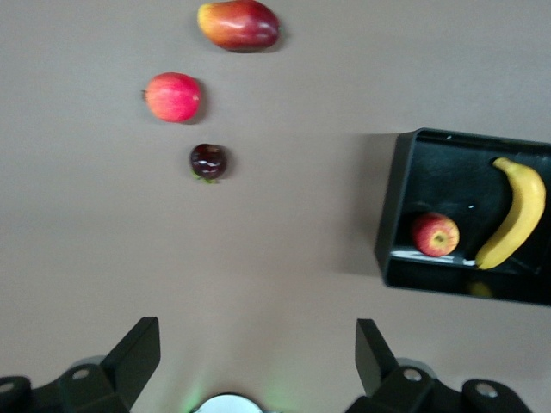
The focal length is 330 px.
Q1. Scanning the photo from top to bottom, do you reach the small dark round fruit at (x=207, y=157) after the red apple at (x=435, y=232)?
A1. No.

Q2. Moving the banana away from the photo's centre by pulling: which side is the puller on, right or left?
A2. Right.

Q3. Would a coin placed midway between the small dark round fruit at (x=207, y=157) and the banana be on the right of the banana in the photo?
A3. No.

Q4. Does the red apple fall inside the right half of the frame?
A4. Yes.

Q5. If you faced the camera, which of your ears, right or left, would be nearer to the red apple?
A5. Left.

